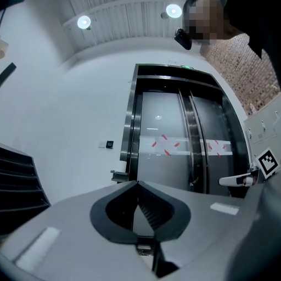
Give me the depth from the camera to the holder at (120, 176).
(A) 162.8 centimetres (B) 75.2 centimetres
(B)
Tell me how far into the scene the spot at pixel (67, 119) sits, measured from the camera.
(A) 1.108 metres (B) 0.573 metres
(A)
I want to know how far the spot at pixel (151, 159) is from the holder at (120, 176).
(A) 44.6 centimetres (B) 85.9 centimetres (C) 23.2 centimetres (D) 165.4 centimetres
(A)
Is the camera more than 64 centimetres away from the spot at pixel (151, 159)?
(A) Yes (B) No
(A)
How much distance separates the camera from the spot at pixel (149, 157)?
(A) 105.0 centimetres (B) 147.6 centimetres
(A)
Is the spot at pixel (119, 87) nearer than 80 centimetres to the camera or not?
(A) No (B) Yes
(A)
